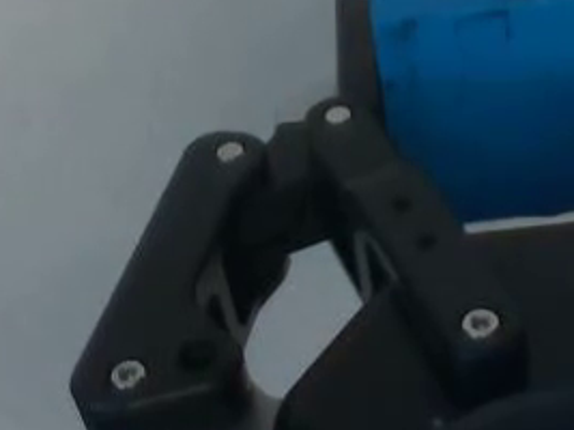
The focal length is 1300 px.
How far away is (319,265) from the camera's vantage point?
1.546 feet

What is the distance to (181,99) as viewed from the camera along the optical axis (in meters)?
0.432

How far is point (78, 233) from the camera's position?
1.542 ft

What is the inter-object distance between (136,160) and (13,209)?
51mm

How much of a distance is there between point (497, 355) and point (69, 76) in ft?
1.036

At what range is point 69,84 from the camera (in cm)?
43.1

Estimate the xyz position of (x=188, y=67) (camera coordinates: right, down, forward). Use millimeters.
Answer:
(-32, -48, 423)

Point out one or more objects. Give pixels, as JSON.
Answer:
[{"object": "blue cube", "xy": [523, 31]}]

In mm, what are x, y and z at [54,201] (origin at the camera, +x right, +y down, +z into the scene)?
(-81, -5, 462)

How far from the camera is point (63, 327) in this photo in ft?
1.643

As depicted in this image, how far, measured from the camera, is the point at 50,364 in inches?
20.23

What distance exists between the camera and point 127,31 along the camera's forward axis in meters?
0.417

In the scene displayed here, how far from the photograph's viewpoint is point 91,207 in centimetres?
46.3
